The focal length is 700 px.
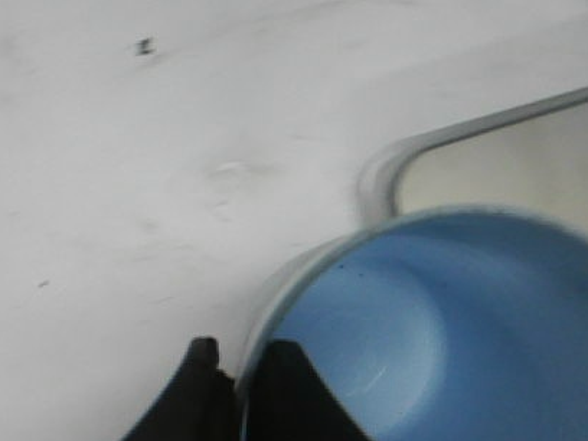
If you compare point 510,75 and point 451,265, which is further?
point 510,75

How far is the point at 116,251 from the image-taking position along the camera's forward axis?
293mm

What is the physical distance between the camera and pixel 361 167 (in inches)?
12.09

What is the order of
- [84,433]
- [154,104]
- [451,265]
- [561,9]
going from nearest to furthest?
[451,265] < [84,433] < [154,104] < [561,9]

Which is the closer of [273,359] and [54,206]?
[273,359]

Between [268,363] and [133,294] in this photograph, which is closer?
[268,363]

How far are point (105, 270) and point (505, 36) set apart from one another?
0.202 meters

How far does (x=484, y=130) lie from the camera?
273 mm

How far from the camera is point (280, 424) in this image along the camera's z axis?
94 millimetres

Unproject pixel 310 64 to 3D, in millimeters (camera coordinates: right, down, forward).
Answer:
(7, -69, 314)

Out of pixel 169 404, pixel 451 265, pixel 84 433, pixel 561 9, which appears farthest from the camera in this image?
pixel 561 9

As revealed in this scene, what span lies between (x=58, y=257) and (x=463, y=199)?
16.4cm

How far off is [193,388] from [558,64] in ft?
0.895

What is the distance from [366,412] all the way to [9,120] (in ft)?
0.661

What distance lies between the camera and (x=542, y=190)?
10.65 inches

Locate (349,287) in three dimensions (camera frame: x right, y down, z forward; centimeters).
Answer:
(1.5, 1.8, 18.9)

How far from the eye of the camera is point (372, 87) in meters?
0.314

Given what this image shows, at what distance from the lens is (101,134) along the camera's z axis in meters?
0.301

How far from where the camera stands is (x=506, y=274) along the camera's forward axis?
16.6 centimetres

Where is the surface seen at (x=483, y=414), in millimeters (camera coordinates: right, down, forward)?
(45, 47, 174)

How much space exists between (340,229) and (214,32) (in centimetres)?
10.4

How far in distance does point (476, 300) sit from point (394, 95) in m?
0.156

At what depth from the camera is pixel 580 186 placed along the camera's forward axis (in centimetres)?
27.3
